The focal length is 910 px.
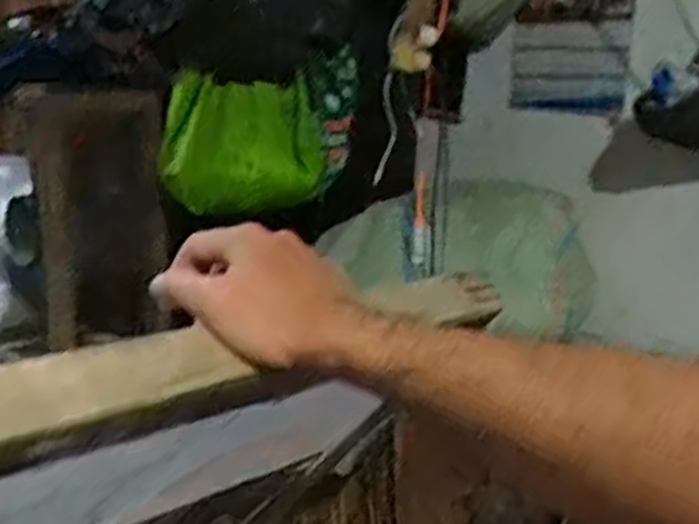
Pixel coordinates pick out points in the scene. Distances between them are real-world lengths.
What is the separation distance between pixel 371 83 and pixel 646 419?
1248 millimetres

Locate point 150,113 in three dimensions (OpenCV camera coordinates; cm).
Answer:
(-34.1, -25.5, 155.3)

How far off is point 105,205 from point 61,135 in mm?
141

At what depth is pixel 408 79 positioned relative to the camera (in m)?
1.551

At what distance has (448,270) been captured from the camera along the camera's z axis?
67.17 inches

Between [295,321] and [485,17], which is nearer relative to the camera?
[295,321]

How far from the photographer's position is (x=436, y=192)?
163.9 cm

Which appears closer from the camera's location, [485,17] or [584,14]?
[584,14]

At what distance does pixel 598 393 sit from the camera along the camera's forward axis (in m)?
0.390

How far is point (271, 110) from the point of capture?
59.43 inches

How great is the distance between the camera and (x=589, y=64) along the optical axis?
6.115ft

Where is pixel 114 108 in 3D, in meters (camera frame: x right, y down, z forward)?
(-0.403, -0.264, 1.553)

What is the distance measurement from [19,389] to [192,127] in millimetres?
1167

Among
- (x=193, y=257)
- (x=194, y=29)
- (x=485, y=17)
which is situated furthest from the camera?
(x=485, y=17)

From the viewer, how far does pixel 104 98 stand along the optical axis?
1560mm

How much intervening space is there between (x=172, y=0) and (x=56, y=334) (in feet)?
2.055

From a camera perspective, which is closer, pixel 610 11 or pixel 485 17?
pixel 610 11

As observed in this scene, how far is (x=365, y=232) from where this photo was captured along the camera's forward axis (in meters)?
1.729

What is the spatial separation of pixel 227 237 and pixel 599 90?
154.9 centimetres

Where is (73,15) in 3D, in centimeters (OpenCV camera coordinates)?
(-46.9, -41.9, 154.0)

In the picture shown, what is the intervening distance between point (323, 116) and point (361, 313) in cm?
109.0

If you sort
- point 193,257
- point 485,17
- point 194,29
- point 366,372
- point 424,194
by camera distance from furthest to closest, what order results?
point 485,17, point 424,194, point 194,29, point 193,257, point 366,372

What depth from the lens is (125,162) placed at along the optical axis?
158.1cm
